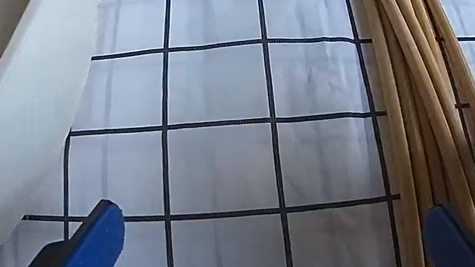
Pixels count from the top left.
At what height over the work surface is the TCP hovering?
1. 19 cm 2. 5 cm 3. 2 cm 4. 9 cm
3

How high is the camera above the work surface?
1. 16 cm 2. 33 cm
1

